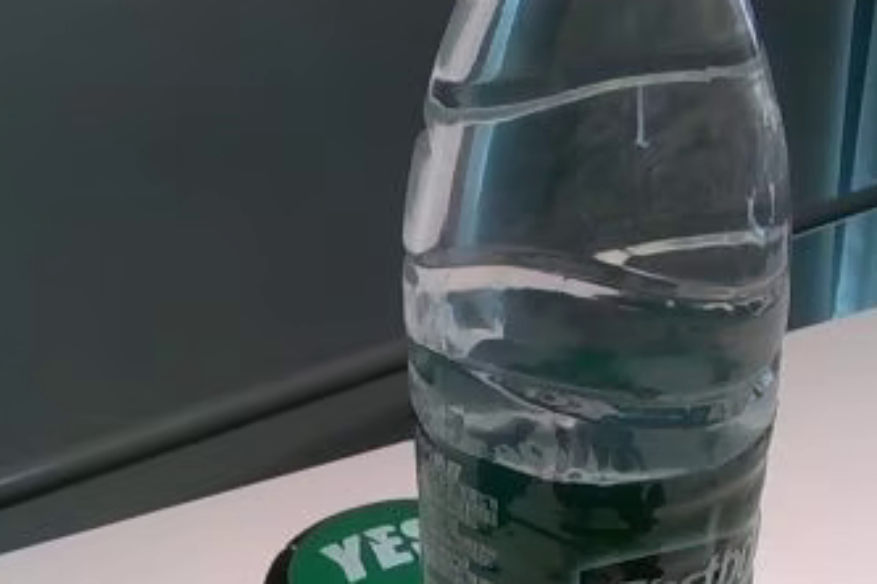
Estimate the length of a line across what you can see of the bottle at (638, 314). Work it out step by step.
Physical size ~ 5.9 cm
Edges: (403, 306), (785, 320)
Size in the image = sqrt((785 - 403)**2 + (320 - 306)**2) = 382 px
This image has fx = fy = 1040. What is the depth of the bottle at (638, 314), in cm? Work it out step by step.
Distance = focal length * physical size / size in the image = 1040 * 5.9 / 382 = 16.1 cm
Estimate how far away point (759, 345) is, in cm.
15.8
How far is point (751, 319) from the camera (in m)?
0.155
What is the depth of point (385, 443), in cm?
81.6
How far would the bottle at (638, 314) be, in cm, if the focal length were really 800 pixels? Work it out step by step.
Distance = focal length * physical size / size in the image = 800 * 5.9 / 382 = 12.4 cm
